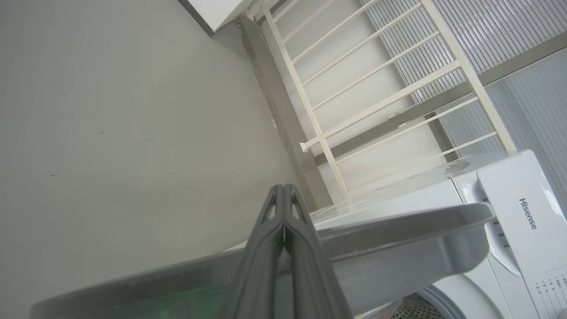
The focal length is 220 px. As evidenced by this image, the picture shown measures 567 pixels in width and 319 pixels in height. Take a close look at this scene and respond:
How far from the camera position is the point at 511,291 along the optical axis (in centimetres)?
35.0

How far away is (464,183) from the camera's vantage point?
0.365 metres

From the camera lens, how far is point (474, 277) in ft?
1.205

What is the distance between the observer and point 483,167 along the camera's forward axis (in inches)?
14.26

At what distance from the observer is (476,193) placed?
1.180 ft

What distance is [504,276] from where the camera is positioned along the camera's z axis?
356 mm

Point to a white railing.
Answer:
[376, 88]

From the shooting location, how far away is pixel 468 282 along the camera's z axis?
1.219 ft
